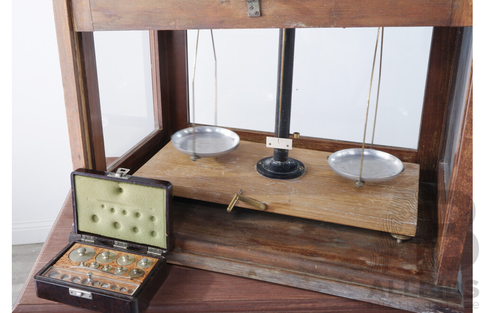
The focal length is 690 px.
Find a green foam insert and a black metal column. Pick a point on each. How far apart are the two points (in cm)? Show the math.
Green foam insert: pixel (121, 210), depth ~ 88.8 cm
Black metal column: pixel (282, 115), depth ~ 96.2 cm
Offset across the image ~ 24.7 cm
Depth offset = 96.2 - 88.8 = 7.4 cm
Total distance = sqrt(offset across the image**2 + depth offset**2) = sqrt(24.7**2 + 7.4**2) = 25.8 cm
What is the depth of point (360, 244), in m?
0.890
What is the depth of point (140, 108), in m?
1.079
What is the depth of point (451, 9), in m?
0.733
